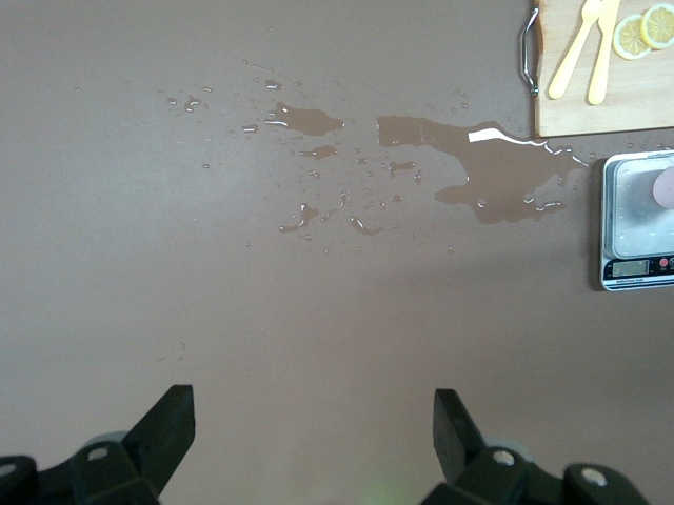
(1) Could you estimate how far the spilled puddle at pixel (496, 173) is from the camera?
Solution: 60.4 centimeters or so.
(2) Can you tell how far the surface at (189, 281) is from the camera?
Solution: It's about 62.3 centimeters away.
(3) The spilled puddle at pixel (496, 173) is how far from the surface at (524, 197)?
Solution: Close to 5.8 centimeters.
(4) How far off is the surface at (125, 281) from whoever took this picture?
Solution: That's 62.1 centimeters.
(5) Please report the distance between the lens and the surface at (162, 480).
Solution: 12.5 centimeters.
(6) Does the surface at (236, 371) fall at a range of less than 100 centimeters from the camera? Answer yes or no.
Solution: yes
